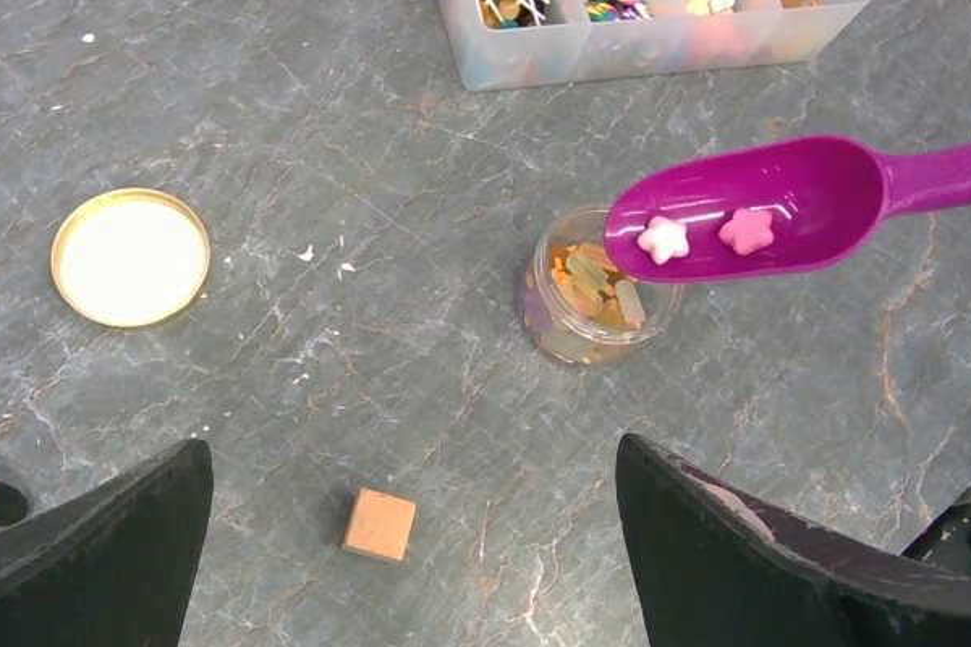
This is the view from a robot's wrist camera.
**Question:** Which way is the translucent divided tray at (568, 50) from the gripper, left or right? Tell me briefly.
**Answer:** The translucent divided tray? right.

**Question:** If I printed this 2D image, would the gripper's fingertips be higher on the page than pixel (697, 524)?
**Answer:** Yes.

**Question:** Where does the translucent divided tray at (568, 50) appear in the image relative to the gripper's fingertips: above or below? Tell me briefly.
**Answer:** The translucent divided tray at (568, 50) appears above the gripper's fingertips in the image.

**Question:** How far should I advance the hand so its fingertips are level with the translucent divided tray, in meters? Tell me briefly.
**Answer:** Close to 0.365m.

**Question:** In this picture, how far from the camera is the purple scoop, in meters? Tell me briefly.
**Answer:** Estimated at 0.303m.

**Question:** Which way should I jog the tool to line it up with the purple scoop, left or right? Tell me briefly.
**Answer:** Right, no doubt.

